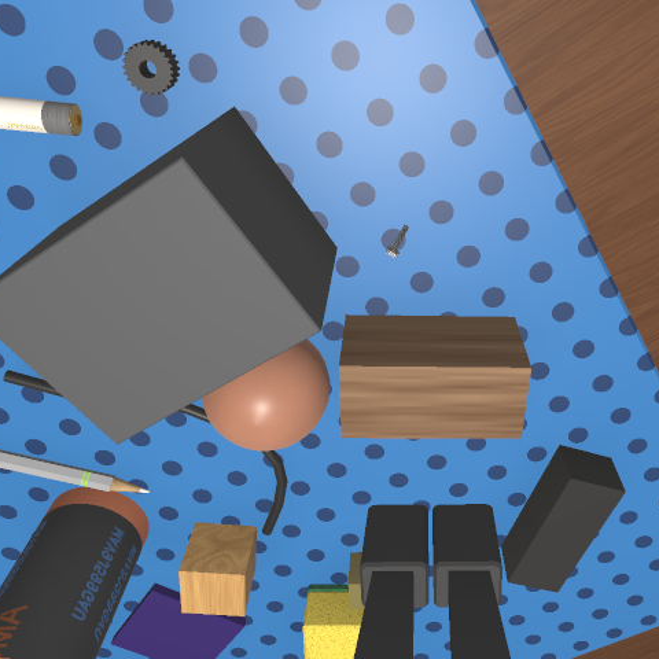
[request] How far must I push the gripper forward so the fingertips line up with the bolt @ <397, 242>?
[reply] ~231 millimeters.
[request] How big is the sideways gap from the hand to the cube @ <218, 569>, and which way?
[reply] Left by 131 millimeters.
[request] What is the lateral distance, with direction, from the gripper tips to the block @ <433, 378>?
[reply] Right by 3 millimeters.
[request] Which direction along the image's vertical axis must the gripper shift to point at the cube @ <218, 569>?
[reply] Down.
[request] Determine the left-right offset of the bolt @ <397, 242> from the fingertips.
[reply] Left by 16 millimeters.
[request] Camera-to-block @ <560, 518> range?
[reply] ~403 millimeters.
